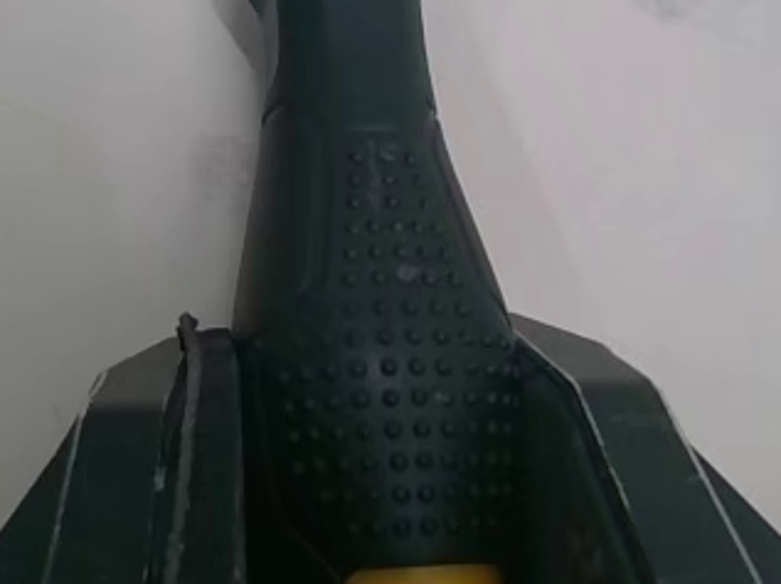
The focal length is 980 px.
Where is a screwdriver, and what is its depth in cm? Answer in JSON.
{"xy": [375, 346], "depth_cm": 7.7}
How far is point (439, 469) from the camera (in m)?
0.076
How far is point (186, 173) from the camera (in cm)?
10.1
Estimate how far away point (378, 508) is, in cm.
7.5
